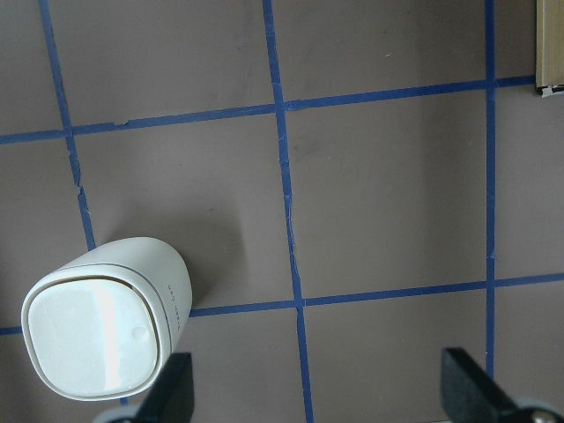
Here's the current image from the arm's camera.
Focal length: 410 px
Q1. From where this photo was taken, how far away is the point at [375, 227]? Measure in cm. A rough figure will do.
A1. It's about 49 centimeters away.

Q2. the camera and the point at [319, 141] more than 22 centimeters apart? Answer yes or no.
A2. yes

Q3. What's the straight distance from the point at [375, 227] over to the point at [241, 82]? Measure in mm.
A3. I'd say 229 millimeters.

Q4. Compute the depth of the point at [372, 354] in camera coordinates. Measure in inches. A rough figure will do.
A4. About 21 inches from the camera.

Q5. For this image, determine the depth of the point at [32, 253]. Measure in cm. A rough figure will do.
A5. About 49 centimeters.

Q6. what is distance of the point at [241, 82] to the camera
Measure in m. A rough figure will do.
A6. I'd estimate 0.45 meters.

